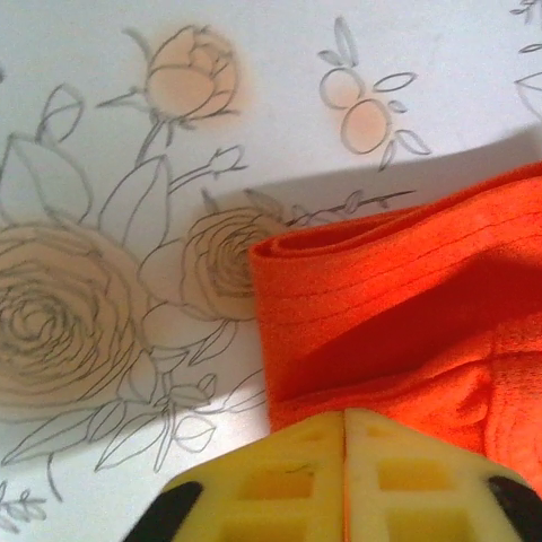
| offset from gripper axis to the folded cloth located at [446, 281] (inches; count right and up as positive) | (1.0, 0.9) |
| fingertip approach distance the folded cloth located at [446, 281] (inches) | 1.0 |
